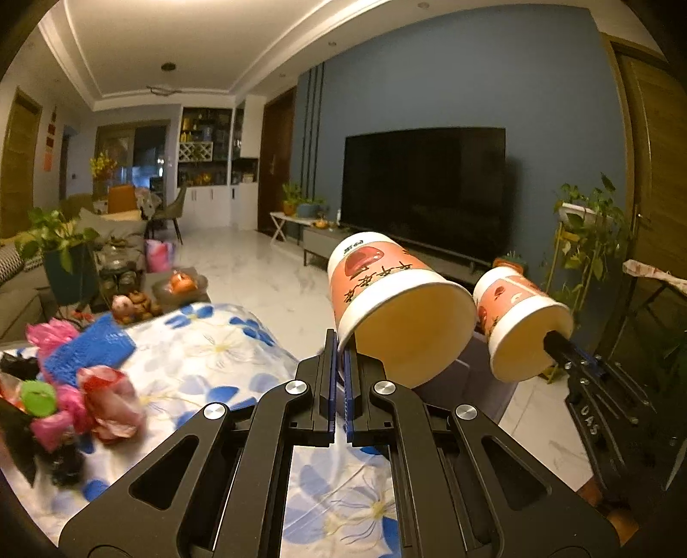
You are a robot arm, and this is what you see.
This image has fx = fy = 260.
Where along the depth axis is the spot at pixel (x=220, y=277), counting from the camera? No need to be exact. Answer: 2.2 meters
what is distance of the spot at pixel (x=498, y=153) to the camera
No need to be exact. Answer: 1.2 meters
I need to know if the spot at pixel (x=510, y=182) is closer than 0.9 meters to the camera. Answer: No
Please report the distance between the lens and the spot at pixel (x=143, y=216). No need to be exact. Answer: 2.5 meters
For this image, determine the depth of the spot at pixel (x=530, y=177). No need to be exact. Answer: 1.2 meters
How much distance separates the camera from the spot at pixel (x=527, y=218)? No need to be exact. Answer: 1.3 meters
